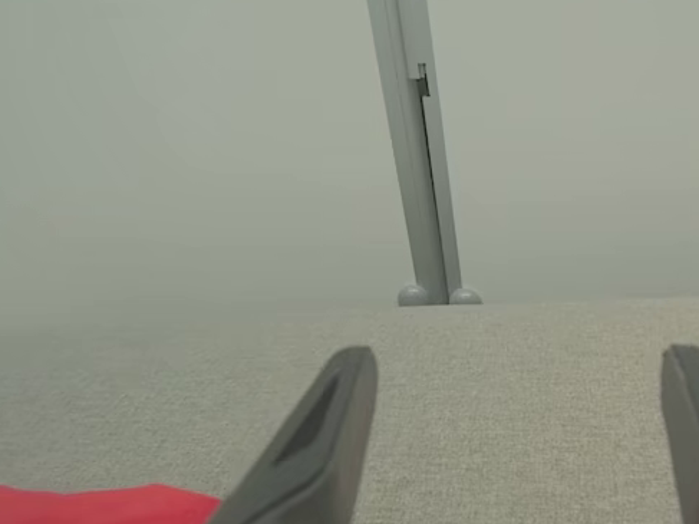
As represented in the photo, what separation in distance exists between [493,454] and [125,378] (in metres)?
0.269

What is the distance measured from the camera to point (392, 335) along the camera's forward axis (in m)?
0.502

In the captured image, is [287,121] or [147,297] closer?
[287,121]

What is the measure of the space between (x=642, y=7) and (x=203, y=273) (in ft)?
2.004

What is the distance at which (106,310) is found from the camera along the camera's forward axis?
1.014m

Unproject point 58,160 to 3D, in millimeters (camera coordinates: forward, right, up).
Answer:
(947, -342, 121)

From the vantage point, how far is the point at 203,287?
3.170ft

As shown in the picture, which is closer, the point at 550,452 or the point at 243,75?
the point at 550,452

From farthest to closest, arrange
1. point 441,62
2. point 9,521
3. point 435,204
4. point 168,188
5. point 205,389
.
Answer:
point 168,188 → point 435,204 → point 441,62 → point 205,389 → point 9,521

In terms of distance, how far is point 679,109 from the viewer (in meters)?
0.681

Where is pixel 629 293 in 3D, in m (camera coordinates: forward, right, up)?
(0.775, 0.320, -0.035)

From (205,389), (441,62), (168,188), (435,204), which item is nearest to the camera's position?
(205,389)

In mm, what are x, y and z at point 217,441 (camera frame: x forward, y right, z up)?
(408, -71, -99)

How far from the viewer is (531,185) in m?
0.765

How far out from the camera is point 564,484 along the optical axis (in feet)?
1.039

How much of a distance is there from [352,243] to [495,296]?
0.186m

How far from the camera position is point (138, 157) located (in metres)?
0.913

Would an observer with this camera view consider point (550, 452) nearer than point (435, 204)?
Yes

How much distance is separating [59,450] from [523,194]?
0.520 metres

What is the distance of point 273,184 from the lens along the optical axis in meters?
0.876

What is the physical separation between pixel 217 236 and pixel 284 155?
14.4 cm

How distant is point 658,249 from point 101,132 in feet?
2.169

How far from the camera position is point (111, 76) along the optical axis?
2.888 ft
